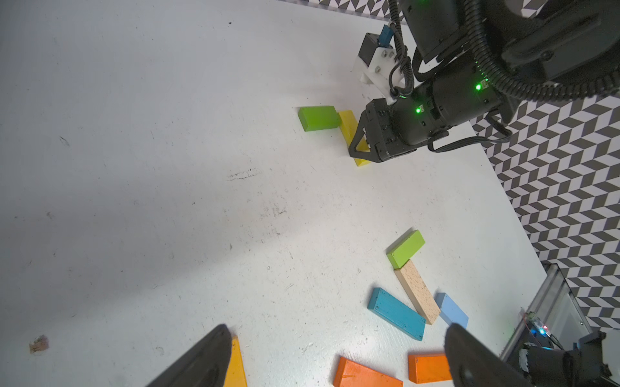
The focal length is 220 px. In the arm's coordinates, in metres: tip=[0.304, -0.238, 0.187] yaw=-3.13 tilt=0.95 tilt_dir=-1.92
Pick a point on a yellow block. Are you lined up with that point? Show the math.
Yellow block: pixel (348, 125)
Where the gripper would land, going straight down: (259, 313)
Error right in the image: about 0.110 m
Error up in the image: about 0.262 m
Image right, in the arm's axes = (cos(yaw), sin(yaw)) = (cos(-3.13), sin(-3.13)) = (-1.000, -0.012)
Image up, in the arm's axes = (-sin(yaw), cos(yaw)) = (0.012, -1.000)
Move = error right * image right + error up * image up = 0.110 * (-1.000, -0.012) + 0.262 * (0.012, -1.000) = (-0.107, -0.263) m
New position = tip + move = (0.304, -0.238) + (-0.107, -0.263) = (0.197, -0.501) m
Length of the move = sqrt((-0.107)^2 + (-0.263)^2) = 0.284 m
Lined up (within 0.02 m)? 0.284 >= 0.02, so no
